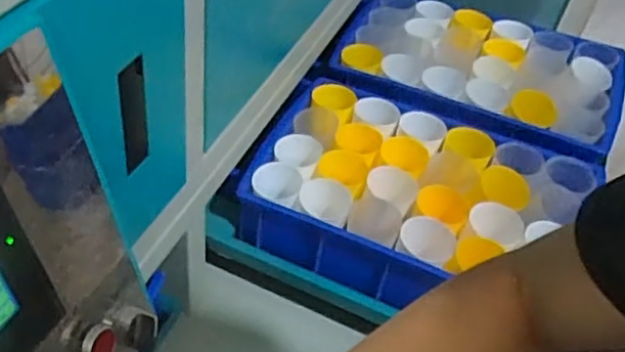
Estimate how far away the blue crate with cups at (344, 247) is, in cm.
82.3
